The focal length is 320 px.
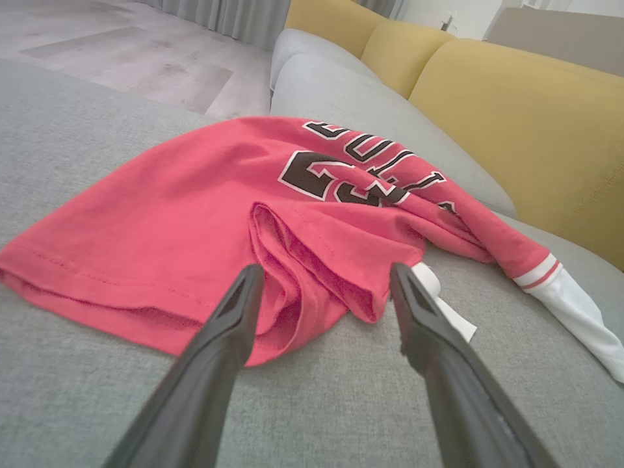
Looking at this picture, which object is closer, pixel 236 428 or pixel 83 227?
pixel 236 428

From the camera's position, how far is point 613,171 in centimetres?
60.5

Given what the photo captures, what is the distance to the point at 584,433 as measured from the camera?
183 mm

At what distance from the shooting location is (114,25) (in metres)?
1.978

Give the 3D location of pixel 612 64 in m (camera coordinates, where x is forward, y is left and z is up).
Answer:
(0.910, -0.915, 0.520)

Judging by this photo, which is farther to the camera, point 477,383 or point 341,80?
point 341,80

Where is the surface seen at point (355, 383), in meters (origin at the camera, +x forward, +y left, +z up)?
(0.157, -0.022, -0.076)

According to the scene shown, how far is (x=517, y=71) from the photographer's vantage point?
0.918m

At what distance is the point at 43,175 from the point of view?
195 mm

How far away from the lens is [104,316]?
0.462 feet

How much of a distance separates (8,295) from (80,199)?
58 millimetres

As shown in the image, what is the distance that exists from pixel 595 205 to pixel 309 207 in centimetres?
73.7

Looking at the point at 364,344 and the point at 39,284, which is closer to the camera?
the point at 39,284

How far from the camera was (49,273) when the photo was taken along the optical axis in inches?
5.60

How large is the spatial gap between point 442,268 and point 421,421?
5.46 inches

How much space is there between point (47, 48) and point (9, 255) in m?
1.697

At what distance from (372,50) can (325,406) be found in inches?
99.45

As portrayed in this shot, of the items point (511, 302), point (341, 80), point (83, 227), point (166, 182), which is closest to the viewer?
point (83, 227)

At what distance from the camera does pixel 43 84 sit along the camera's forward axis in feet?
0.975

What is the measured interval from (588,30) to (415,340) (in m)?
1.480

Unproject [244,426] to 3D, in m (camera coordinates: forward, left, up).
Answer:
(0.127, 0.028, -0.079)

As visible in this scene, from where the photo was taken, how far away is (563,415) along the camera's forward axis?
0.187 meters

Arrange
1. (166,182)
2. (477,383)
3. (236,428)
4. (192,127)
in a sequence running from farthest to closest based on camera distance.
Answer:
1. (192,127)
2. (166,182)
3. (236,428)
4. (477,383)
